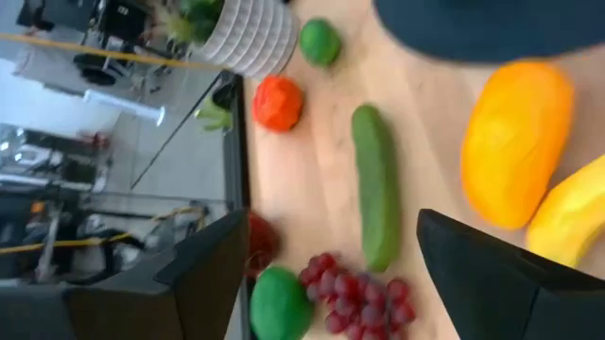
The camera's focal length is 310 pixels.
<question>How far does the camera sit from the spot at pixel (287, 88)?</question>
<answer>Its depth is about 41.3 cm.</answer>
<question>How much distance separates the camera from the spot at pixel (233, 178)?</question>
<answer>Around 52.1 cm.</answer>
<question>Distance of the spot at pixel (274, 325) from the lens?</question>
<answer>About 31.0 cm from the camera.</answer>
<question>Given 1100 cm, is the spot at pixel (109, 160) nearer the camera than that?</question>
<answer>yep</answer>
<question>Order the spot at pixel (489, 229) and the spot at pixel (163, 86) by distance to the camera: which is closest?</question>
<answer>The closer one is the spot at pixel (489, 229).</answer>
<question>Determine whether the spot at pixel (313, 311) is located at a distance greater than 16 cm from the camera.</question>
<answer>yep</answer>
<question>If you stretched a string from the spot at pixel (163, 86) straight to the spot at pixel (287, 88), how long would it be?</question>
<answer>That's roughly 484.7 cm.</answer>
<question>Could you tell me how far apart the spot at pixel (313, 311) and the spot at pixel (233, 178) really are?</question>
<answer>26.8 cm</answer>
